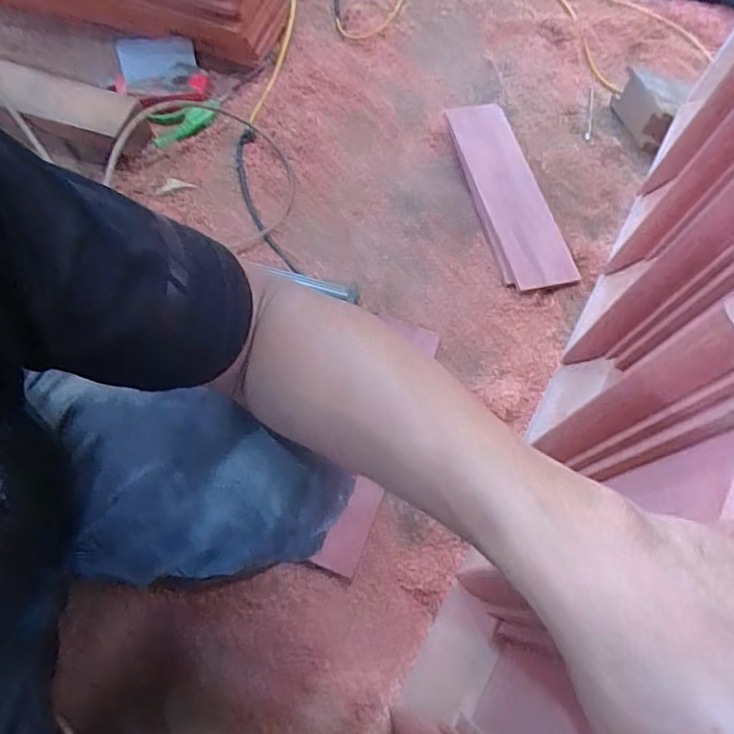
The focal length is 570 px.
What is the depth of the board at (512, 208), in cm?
91.0
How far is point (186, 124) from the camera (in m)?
0.914
